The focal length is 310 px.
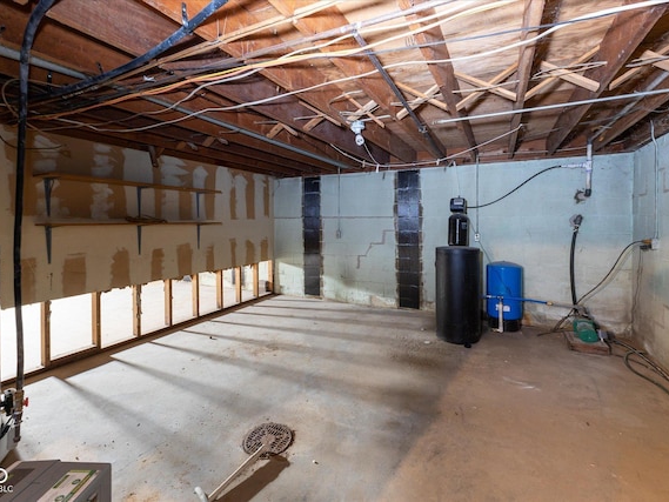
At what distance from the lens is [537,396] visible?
8.37ft

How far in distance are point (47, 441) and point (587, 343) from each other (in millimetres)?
4886

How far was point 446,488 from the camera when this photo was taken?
1.70m

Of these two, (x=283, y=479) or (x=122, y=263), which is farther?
(x=122, y=263)

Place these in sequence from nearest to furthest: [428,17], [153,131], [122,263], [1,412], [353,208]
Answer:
[428,17] < [1,412] < [153,131] < [122,263] < [353,208]

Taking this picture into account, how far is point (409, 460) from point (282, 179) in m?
5.08

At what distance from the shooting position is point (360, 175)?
5263 mm

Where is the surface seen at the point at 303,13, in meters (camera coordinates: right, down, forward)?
(-0.12, -0.93, 1.22)

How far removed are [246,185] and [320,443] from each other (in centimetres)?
435

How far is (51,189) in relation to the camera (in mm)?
2944

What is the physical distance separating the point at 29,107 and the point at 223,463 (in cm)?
261

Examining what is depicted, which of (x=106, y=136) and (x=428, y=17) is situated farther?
(x=106, y=136)

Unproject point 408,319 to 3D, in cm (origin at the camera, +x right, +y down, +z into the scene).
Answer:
(109, 101, 460)

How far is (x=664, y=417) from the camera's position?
2.24 meters

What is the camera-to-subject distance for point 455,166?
15.2 ft

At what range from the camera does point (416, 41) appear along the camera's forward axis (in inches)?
62.3

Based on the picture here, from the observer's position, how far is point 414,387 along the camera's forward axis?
2.73 metres

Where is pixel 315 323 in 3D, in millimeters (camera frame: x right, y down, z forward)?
(-269, 1043, 4445)

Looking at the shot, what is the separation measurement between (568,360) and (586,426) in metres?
1.20

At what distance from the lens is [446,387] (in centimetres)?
272

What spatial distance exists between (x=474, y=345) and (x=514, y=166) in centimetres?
250

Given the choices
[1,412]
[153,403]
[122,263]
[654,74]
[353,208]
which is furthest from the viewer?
[353,208]

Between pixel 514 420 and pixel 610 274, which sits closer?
pixel 514 420
